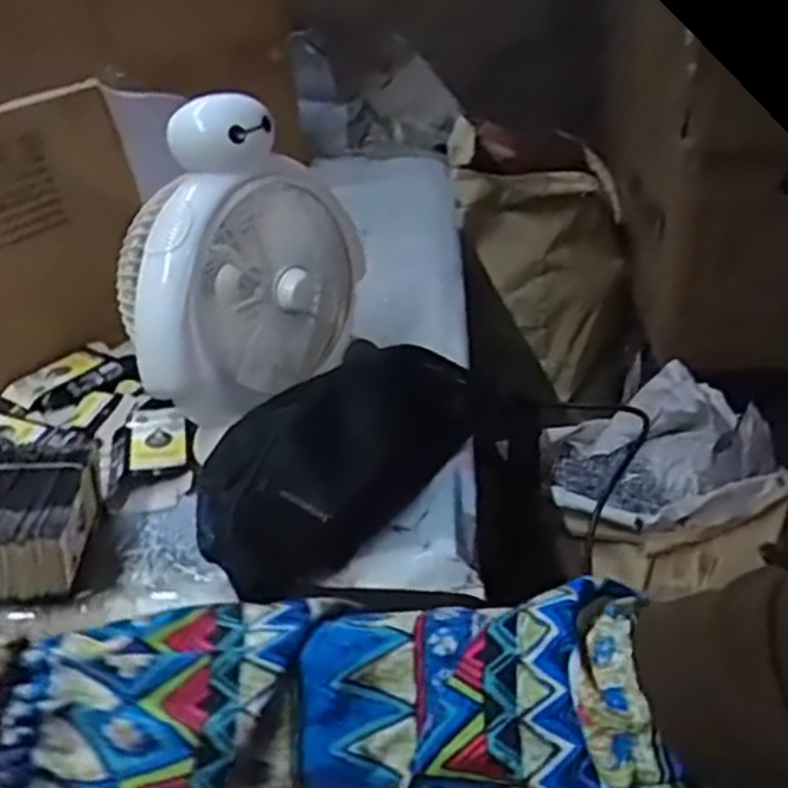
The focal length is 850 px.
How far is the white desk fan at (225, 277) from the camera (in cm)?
73.0
